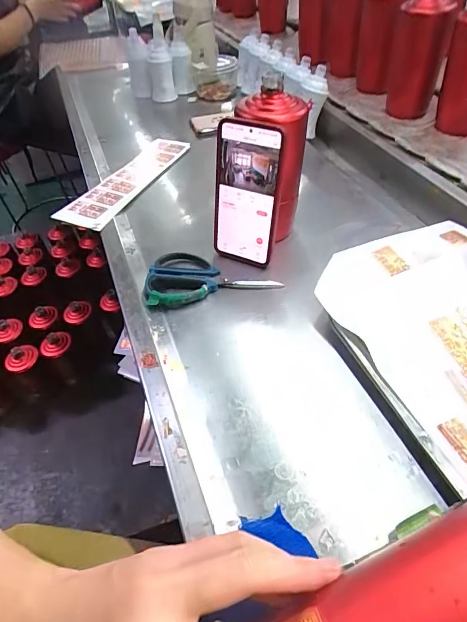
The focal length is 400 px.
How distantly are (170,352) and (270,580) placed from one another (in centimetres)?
26.9

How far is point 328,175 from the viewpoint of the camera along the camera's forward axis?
697 millimetres

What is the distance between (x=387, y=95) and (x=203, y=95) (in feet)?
1.50

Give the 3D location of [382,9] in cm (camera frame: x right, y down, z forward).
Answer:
(29.8, -60.4, 79.3)

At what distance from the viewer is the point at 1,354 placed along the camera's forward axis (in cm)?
101.2

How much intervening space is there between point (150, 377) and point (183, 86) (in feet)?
2.90

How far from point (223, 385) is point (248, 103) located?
1.065 feet

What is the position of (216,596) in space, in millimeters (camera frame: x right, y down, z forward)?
(-8, 136, 188)

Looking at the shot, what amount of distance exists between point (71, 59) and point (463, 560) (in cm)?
143.0

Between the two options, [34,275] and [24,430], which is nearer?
[24,430]

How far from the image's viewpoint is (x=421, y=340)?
0.41 m

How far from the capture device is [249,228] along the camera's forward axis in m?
0.49

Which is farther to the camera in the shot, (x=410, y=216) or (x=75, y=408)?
(x=75, y=408)

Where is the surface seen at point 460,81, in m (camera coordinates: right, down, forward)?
(0.373, -0.377, 0.651)

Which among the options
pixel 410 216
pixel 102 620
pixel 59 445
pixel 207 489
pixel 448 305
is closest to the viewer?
pixel 102 620

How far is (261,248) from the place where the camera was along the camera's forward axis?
50.1 cm

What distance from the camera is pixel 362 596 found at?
0.19 metres

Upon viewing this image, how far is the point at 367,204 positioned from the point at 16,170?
1805mm

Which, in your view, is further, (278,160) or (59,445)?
(59,445)

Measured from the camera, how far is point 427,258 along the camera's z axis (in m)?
0.47

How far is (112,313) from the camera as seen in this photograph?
1.12 meters

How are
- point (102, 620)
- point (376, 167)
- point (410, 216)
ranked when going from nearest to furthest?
point (102, 620) < point (410, 216) < point (376, 167)

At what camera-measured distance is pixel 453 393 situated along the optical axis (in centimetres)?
37.7
